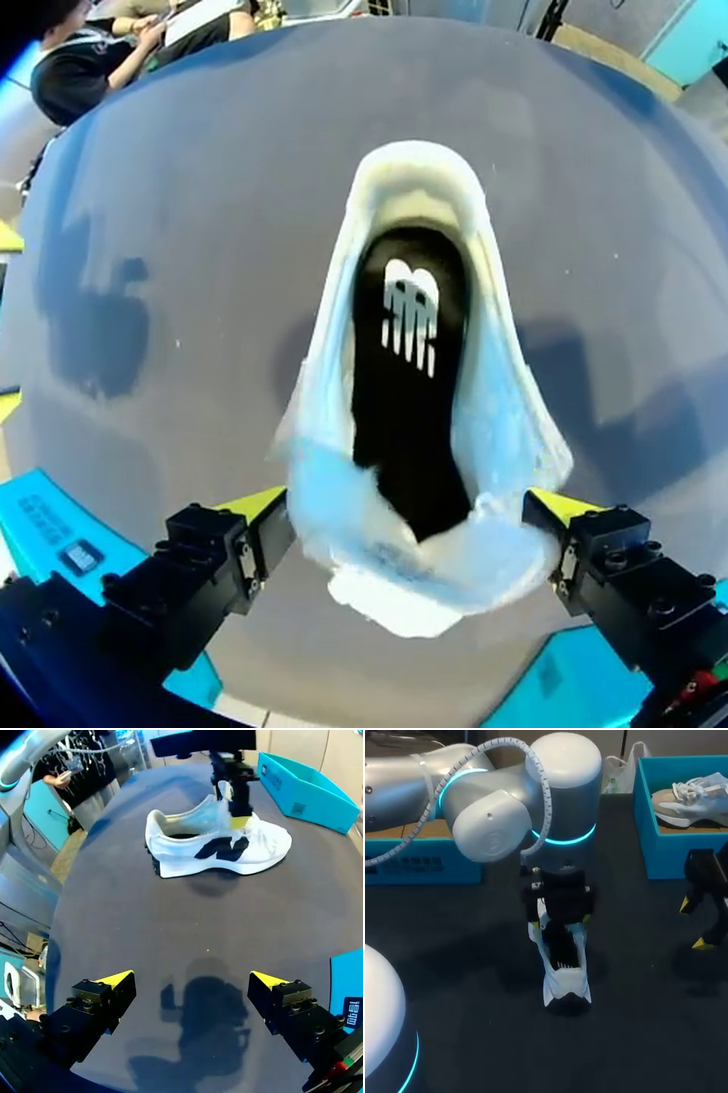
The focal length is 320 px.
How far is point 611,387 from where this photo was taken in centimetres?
18.5

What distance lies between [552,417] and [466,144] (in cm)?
21.5

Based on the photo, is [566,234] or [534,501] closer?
[534,501]

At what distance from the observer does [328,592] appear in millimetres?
226

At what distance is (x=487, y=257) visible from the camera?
11.2cm

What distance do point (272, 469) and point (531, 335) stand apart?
210mm

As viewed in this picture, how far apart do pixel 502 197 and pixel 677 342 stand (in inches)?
7.60

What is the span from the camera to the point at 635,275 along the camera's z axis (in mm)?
178

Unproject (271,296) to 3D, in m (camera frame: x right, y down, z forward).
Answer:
(-0.068, -0.048, 0.221)

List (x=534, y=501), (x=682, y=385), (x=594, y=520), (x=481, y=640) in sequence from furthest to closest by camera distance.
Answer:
1. (x=481, y=640)
2. (x=682, y=385)
3. (x=534, y=501)
4. (x=594, y=520)

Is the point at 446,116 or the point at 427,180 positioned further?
the point at 446,116

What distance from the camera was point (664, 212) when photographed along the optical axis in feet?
0.546

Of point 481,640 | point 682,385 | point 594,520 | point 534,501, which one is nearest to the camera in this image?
point 594,520

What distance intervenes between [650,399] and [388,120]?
0.309 meters

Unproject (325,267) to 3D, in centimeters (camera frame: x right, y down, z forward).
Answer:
(-2.8, -6.6, 21.4)

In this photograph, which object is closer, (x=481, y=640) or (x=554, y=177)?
(x=554, y=177)

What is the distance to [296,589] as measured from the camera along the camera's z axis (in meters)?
0.231

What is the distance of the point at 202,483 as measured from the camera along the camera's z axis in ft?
0.780

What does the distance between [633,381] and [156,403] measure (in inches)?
15.58

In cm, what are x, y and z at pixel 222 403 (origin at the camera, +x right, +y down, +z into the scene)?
(-11.0, 3.0, 23.0)

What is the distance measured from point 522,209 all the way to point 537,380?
0.123 metres

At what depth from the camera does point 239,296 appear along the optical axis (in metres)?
0.225

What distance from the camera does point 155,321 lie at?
23.9cm
